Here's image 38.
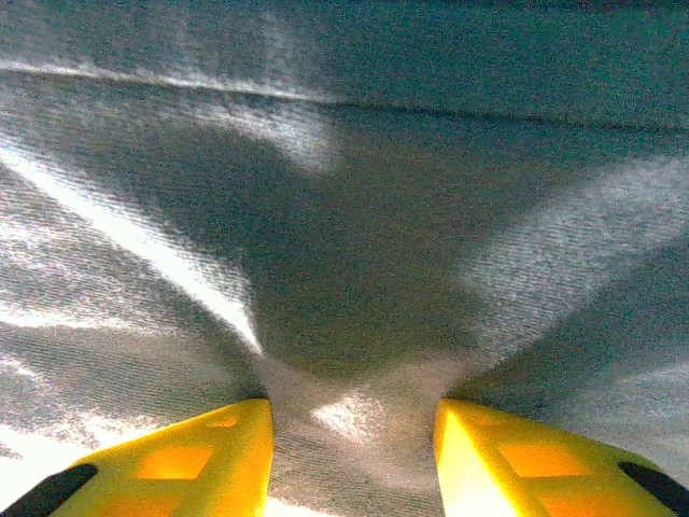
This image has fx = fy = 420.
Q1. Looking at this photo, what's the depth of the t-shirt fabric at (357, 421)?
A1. Roughly 9.7 cm.

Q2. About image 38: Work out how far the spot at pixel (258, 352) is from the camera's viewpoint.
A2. Roughly 8.6 cm.

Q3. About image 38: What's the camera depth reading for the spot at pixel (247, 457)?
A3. Roughly 7.3 cm.

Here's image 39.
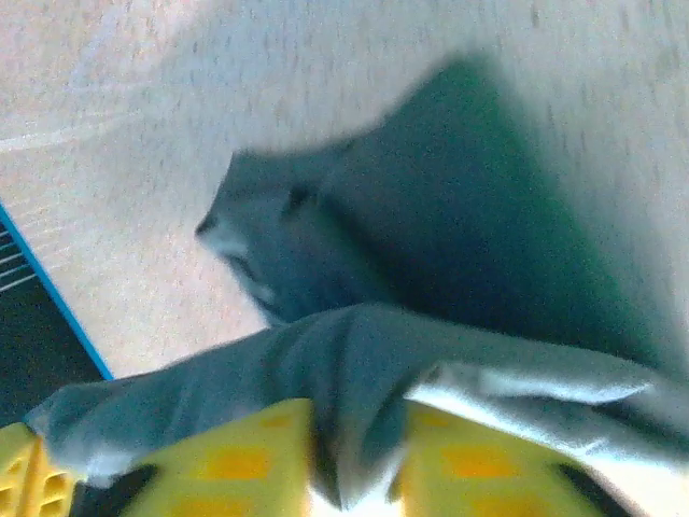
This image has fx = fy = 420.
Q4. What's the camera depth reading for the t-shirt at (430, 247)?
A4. Roughly 21.1 cm.

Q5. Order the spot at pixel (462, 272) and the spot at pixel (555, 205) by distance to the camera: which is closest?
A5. The spot at pixel (555, 205).

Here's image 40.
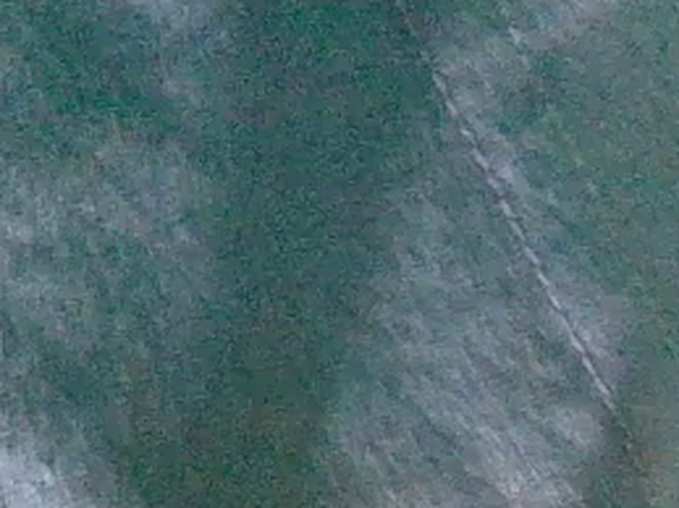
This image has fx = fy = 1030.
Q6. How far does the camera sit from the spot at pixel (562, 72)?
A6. Roughly 7.9 cm.

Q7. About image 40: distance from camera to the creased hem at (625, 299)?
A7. Roughly 8.5 cm.

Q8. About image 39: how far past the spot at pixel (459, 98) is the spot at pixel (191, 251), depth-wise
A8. Roughly 17.4 cm.

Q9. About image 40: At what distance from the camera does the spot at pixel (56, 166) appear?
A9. Roughly 7.7 cm.

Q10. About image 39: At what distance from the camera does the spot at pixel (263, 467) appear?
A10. Roughly 6.6 cm.

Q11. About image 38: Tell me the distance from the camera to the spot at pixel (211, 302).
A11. Roughly 7.8 cm.

